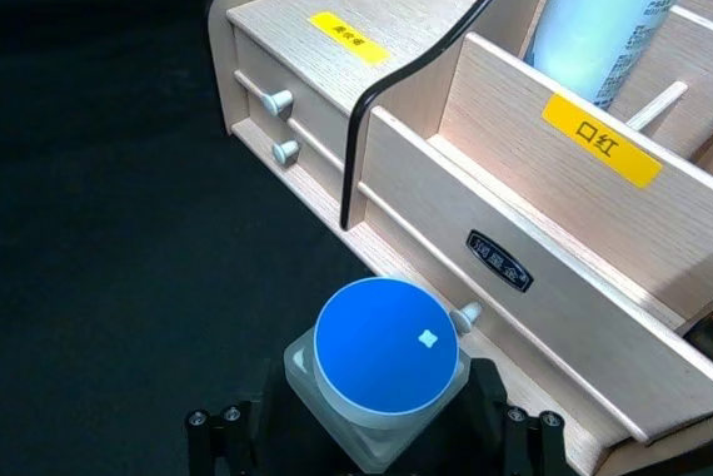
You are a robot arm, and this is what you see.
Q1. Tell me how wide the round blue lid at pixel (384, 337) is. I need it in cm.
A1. Somewhere near 5.2 cm.

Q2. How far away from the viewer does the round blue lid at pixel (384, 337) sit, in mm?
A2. It's about 180 mm away.

